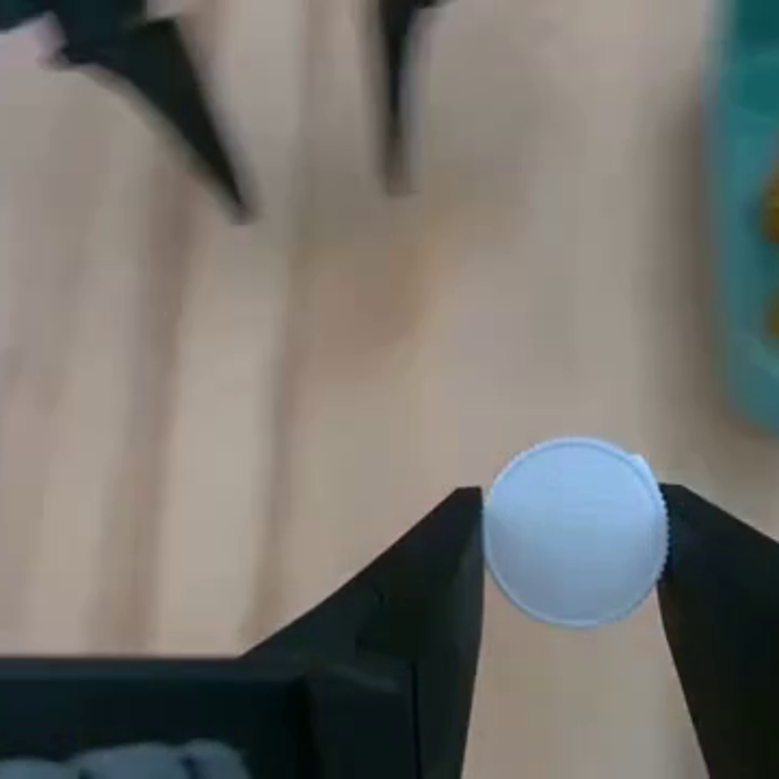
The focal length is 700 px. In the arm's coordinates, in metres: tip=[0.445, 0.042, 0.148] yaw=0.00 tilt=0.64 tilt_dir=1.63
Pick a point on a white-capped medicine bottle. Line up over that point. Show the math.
White-capped medicine bottle: at (574, 531)
Going straight down, the gripper lands at: (564, 511)
Gap right in the image: about 0.001 m
Gap up in the image: about -0.004 m
Image right, in the arm's axes = (cos(yaw), sin(yaw)) = (cos(0.00), sin(0.00)) = (1.000, 0.000)
Image up, in the arm's axes = (-sin(yaw), cos(yaw)) = (0.000, 1.000)
Move = gap right * image right + gap up * image up = 0.001 * (1.000, 0.000) + (-0.004) * (0.000, 1.000) = (0.001, -0.004) m
Goal = tip + move = (0.445, 0.042) + (0.001, -0.004) = (0.446, 0.038) m
Distance to move = sqrt(0.001^2 + (-0.004)^2) = 0.004 m
Lined up to begin with (within 0.02 m)? 0.004 < 0.02, so yes
